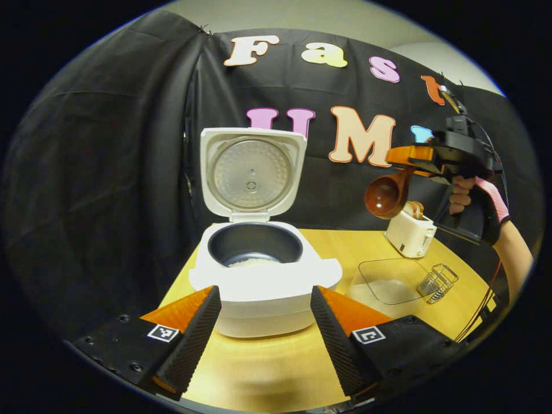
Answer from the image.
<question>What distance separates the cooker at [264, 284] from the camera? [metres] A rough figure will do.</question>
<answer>0.21</answer>
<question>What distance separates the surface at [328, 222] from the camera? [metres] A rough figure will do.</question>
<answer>0.88</answer>
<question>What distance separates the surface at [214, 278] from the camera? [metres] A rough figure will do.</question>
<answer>0.21</answer>
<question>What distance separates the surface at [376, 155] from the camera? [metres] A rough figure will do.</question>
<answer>0.73</answer>
